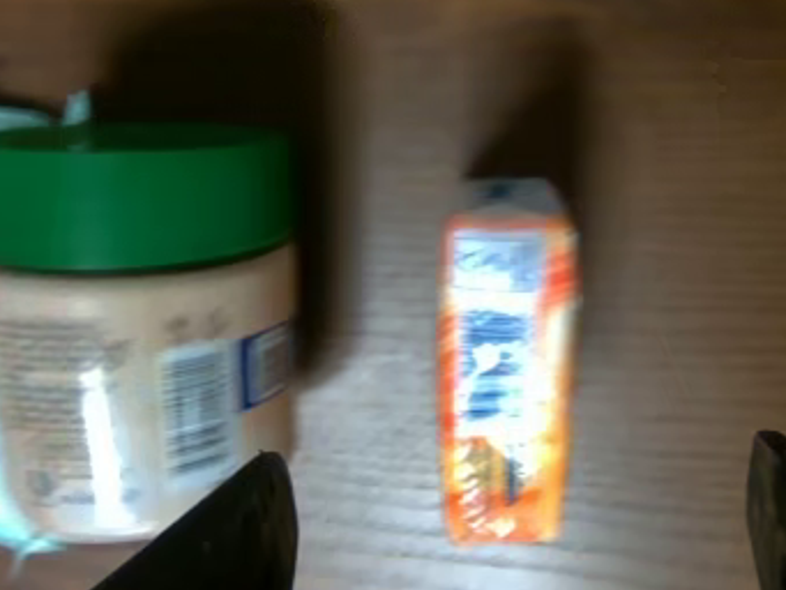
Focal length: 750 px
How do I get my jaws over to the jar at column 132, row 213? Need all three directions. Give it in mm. Left by 71 millimeters; up by 16 millimeters; forward by 58 millimeters
